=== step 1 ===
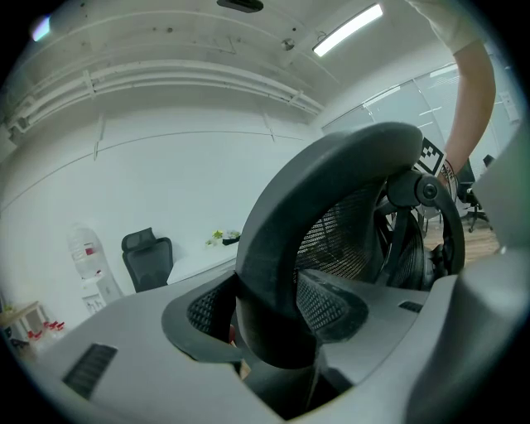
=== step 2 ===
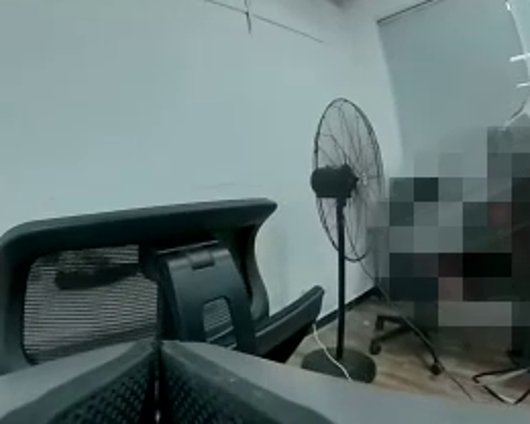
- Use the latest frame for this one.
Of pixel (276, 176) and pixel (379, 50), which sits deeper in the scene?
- The farther one is pixel (379, 50).
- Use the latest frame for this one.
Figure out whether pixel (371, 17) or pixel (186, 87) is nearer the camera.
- That's pixel (186, 87).
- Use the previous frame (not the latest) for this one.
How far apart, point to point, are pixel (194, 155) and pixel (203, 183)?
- 1.3 feet or so.
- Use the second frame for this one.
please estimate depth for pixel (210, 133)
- I'd estimate 5.5 feet.
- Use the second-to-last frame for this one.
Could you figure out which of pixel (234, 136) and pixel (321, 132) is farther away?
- That would be pixel (321, 132).
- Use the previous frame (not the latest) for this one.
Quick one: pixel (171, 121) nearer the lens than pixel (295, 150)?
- Yes
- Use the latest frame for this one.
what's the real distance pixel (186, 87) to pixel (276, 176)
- 2.7 feet or so.
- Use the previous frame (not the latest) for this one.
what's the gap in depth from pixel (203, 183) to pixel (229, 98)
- About 1.3 feet further away.
